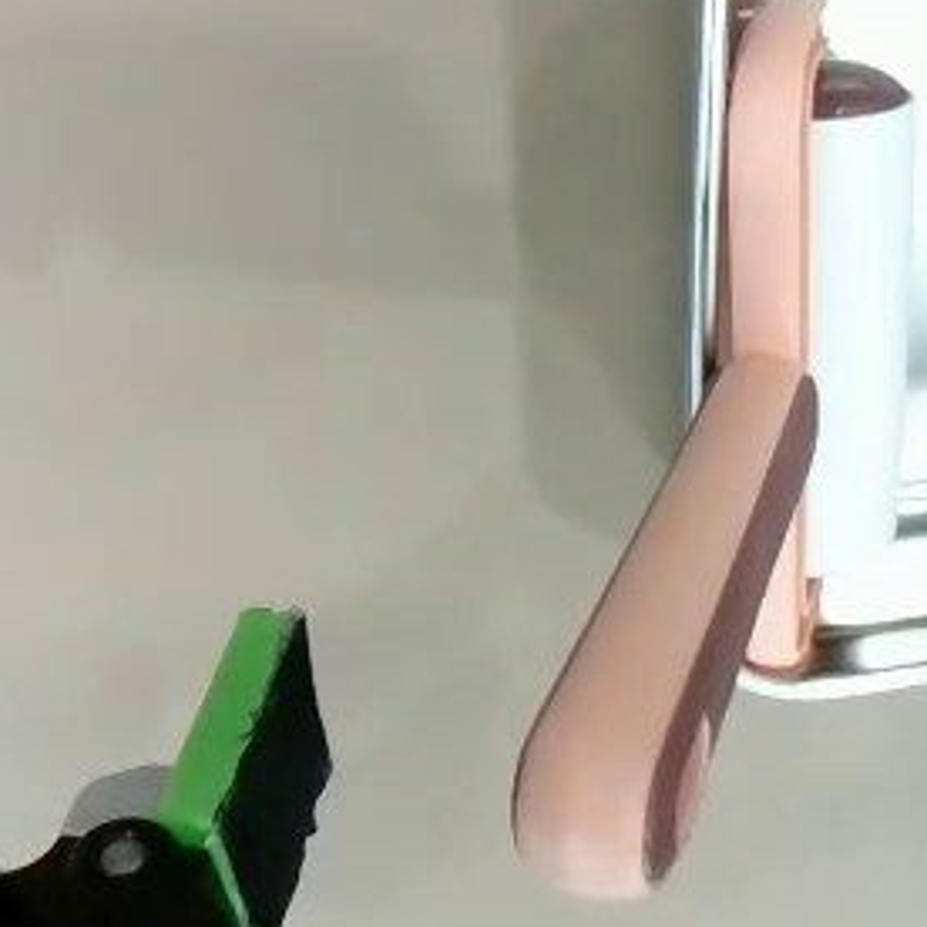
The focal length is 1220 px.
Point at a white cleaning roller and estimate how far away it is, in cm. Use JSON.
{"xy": [861, 109], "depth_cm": 21.8}
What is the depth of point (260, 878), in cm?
10.5
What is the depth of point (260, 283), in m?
0.255
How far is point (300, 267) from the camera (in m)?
0.256
